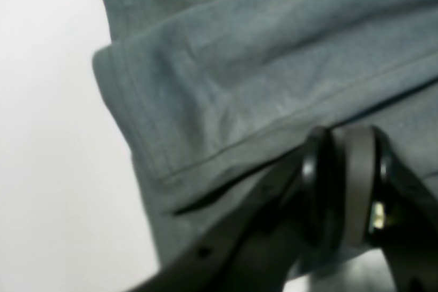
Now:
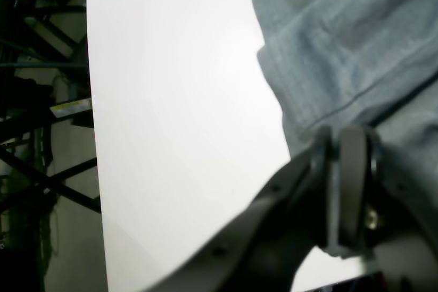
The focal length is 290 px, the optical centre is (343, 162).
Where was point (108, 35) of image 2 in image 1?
out of view
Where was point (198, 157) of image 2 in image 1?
[21, 164]
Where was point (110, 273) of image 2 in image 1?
out of view
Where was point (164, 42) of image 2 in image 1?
out of view
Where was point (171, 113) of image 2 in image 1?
out of view
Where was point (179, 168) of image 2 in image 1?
out of view
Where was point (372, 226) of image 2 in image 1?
on the gripper
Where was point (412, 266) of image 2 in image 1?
on the gripper
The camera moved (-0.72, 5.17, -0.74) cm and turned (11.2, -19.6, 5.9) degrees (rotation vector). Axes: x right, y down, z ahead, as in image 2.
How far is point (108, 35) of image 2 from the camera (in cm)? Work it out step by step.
Same point in image 1: out of view, so can't triangulate
Estimated depth ≈ 29.6 cm
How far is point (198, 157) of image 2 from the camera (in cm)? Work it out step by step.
Same point in image 1: (21, 164)
Lens distortion: too large to triangulate
Estimated depth ≈ 19.6 cm
